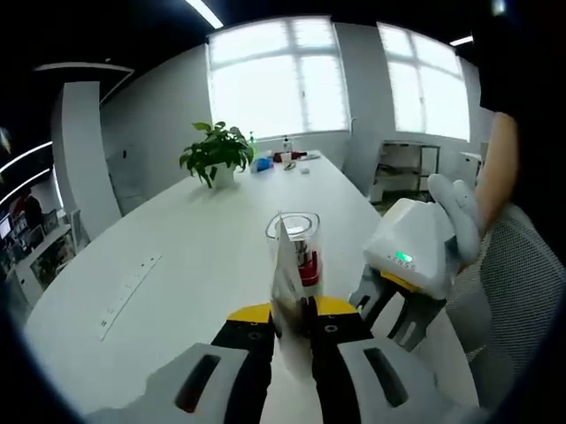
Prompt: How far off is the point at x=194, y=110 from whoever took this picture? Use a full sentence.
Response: The point at x=194, y=110 appears at a camera distance of 208.5 cm.

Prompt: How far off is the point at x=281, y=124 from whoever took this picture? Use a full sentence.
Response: The point at x=281, y=124 appears at a camera distance of 224.6 cm.

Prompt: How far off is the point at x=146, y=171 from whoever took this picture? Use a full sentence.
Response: The point at x=146, y=171 appears at a camera distance of 240.0 cm.

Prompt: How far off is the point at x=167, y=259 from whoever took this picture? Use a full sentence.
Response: The point at x=167, y=259 appears at a camera distance of 39.0 cm.

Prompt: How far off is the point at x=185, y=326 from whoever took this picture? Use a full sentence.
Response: The point at x=185, y=326 appears at a camera distance of 22.2 cm.

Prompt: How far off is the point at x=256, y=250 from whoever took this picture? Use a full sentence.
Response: The point at x=256, y=250 appears at a camera distance of 40.1 cm.

